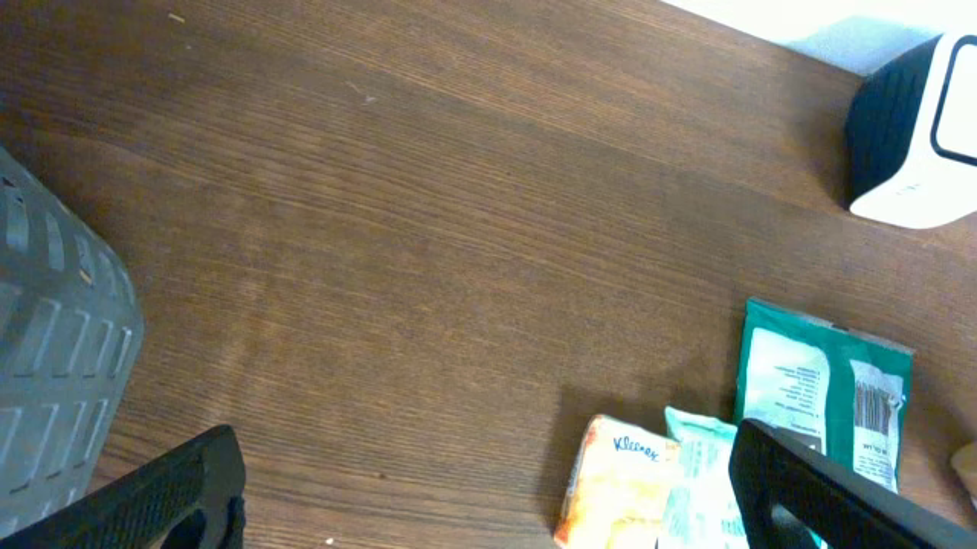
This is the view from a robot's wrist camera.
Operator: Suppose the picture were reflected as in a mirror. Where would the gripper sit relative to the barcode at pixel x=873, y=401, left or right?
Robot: right
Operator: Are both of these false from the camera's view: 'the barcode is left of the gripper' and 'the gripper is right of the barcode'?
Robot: yes
